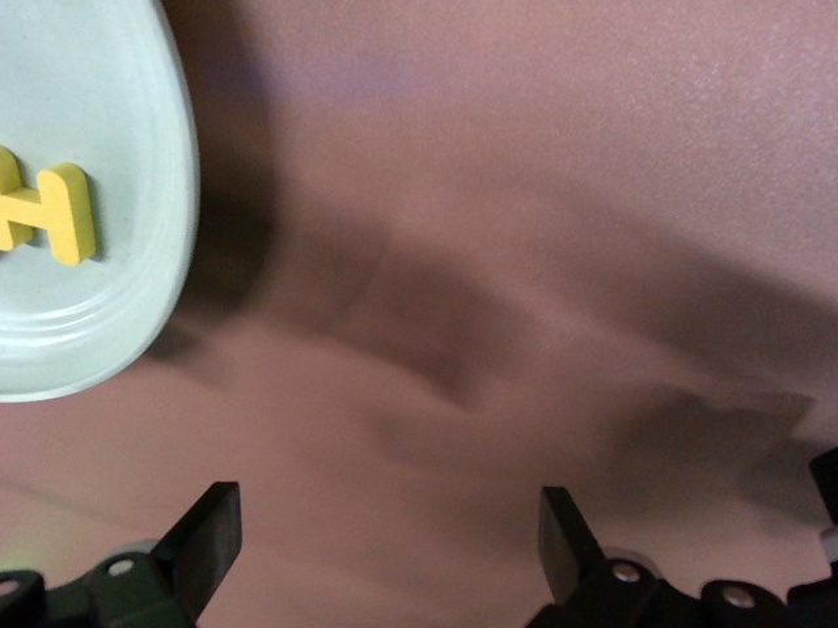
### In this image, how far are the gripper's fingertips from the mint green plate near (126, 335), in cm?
That's about 10.7 centimetres.

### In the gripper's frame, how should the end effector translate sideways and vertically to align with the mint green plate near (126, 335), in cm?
It's 9.0 centimetres left and 5.6 centimetres up in the gripper's frame.

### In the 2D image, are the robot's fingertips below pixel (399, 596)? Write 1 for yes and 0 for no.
0.

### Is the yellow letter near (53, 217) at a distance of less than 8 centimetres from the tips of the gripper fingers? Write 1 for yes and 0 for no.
0

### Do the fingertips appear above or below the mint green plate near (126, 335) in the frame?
In the frame, the fingertips are below the mint green plate near (126, 335).

